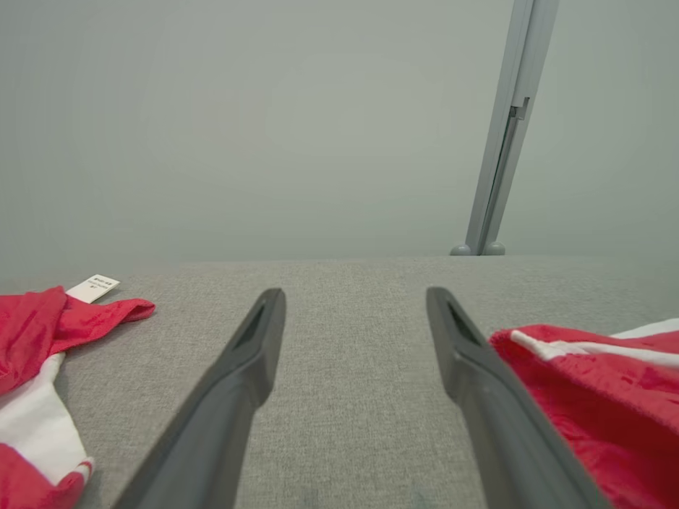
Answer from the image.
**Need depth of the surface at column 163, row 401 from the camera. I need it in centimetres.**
19.9 cm.

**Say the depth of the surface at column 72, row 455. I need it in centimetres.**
16.5 cm.

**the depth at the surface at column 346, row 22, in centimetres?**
50.5 cm.

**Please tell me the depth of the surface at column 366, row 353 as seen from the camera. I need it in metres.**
0.230 m.

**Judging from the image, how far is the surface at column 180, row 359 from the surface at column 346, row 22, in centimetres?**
49.1 cm.

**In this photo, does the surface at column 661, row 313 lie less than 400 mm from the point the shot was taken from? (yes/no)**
Yes.

